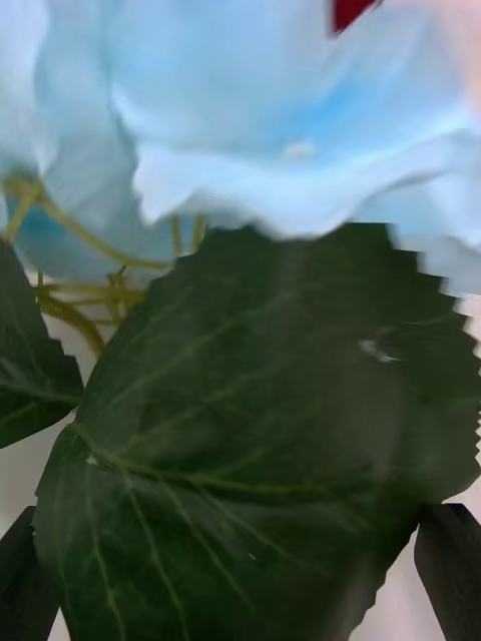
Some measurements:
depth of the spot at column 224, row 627 Around 6.3 cm
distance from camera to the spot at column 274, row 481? Around 6.5 cm
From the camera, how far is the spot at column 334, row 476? Around 6.6 cm
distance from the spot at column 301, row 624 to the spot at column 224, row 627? Around 1.3 cm
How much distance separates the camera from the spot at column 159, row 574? Around 6.5 cm
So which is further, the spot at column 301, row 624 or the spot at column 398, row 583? The spot at column 398, row 583
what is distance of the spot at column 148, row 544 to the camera Around 6.6 cm
